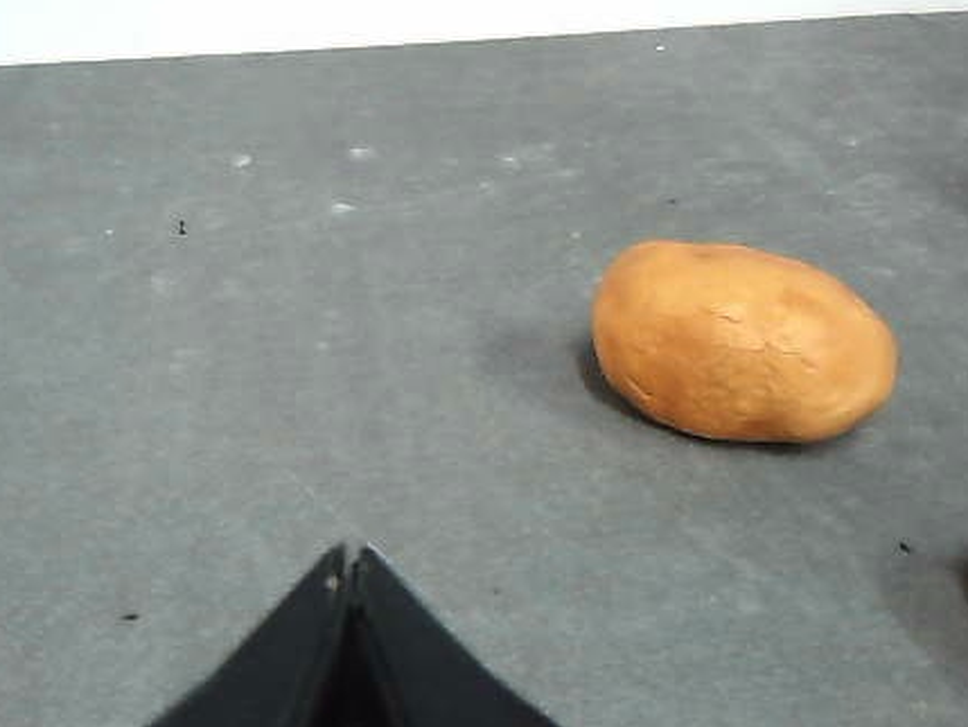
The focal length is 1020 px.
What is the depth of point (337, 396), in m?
0.359
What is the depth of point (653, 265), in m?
0.331
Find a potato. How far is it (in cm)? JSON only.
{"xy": [741, 342], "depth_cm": 30.5}
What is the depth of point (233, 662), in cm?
9.9
